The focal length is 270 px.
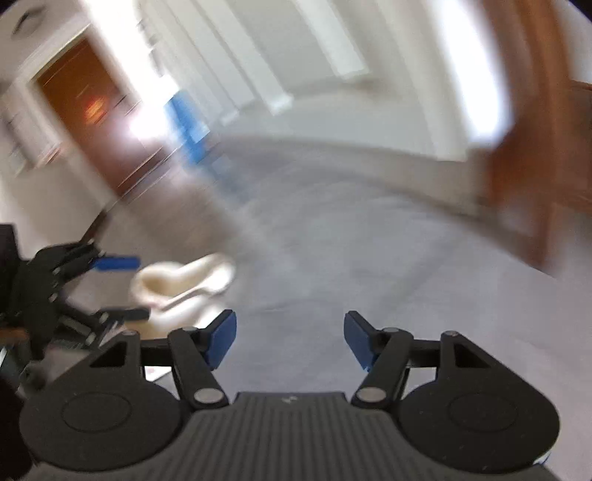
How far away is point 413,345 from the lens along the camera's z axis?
8.2 cm

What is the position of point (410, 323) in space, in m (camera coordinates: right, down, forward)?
(0.143, 0.085, 0.299)

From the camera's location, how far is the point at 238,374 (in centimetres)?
37.1

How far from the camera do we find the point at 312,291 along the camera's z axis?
1.385ft

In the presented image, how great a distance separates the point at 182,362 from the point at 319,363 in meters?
0.283

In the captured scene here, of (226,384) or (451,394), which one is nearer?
(451,394)

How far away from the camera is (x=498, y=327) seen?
230mm

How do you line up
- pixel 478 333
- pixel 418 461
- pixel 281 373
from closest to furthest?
pixel 418 461
pixel 478 333
pixel 281 373

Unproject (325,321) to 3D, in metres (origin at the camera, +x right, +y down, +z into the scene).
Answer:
(0.048, 0.095, 0.368)

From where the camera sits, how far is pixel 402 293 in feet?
1.097

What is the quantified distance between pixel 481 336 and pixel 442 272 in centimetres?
10.6

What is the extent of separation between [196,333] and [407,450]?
0.260 feet

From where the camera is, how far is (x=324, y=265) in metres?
0.448

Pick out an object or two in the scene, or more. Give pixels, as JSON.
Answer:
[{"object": "cream shoes", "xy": [185, 281]}, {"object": "brown doorway", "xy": [85, 104]}]

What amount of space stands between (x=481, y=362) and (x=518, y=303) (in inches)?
10.46

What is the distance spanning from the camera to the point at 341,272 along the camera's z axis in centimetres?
41.7

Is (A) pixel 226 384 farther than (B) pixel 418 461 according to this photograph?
Yes

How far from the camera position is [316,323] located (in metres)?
0.373
